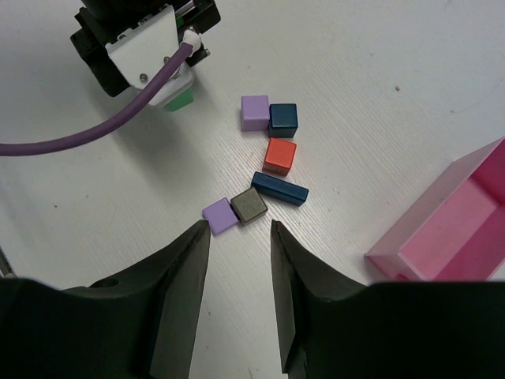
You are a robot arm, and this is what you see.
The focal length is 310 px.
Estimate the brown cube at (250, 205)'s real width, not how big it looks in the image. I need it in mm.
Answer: 31 millimeters
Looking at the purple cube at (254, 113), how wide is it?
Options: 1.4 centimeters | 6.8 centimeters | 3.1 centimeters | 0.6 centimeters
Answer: 3.1 centimeters
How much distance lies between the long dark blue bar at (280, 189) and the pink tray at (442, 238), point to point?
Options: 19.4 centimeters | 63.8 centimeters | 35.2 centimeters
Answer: 19.4 centimeters
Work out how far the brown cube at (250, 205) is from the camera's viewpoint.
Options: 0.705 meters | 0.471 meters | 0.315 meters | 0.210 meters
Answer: 0.315 meters
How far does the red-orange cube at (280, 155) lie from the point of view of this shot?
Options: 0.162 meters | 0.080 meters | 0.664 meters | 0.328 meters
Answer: 0.328 meters
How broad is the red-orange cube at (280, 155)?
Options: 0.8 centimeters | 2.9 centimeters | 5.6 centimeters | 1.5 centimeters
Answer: 2.9 centimeters
